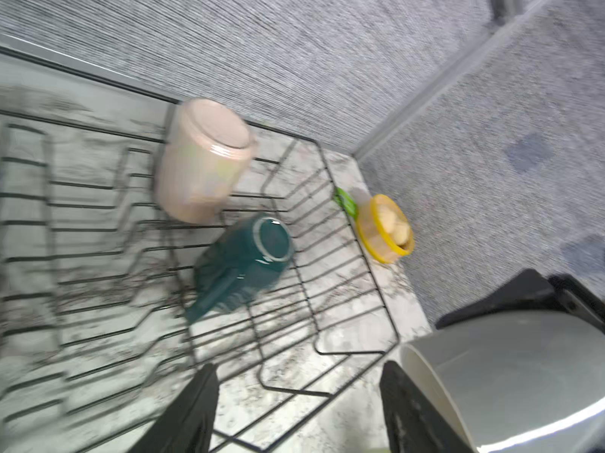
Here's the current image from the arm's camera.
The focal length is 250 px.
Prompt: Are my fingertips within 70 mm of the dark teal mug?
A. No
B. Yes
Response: A.

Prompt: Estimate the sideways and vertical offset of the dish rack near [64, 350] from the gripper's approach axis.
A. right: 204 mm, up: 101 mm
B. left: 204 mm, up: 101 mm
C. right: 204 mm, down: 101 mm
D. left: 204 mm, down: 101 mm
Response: D.

